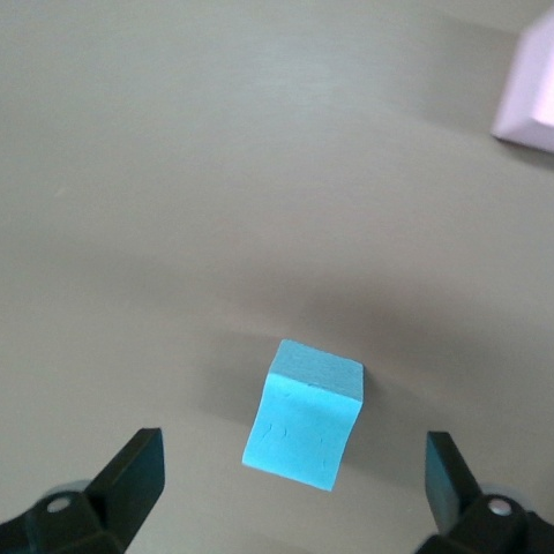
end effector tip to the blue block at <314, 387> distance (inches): 3.8
